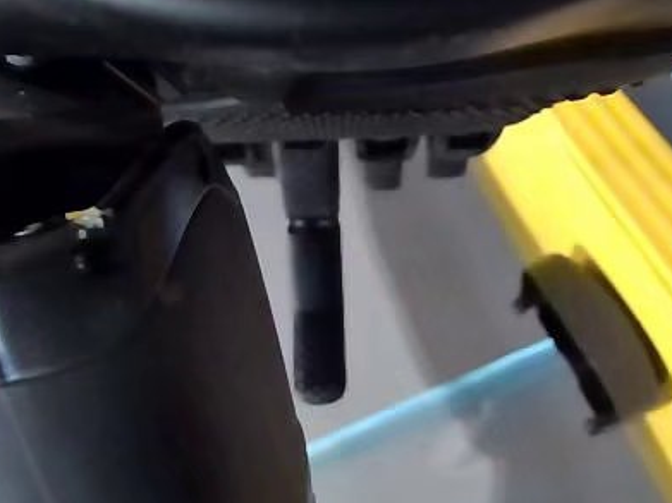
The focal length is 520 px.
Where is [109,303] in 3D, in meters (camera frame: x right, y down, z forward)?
(-0.025, 0.006, 0.055)

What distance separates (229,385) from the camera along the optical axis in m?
0.070

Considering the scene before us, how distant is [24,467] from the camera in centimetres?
6.0

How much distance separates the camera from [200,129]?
7.1 cm

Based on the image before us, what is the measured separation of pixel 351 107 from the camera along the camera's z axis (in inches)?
2.75

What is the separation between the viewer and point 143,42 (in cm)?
5.3

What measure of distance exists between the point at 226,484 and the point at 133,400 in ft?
0.063

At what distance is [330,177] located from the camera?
11.9 centimetres

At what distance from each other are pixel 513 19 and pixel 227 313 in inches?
1.95

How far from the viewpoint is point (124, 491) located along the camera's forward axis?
62mm

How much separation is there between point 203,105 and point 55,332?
3.6cm

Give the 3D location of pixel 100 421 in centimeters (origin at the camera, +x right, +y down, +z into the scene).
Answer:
(-2.7, 2.0, 5.9)

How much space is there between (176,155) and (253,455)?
0.043 m

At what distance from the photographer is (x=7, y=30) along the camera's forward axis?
0.054 meters

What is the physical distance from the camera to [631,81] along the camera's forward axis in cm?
7.1

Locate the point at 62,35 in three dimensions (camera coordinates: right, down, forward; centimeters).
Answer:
(-3.0, -2.3, 5.3)

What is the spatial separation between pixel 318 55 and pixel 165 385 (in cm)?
4.1
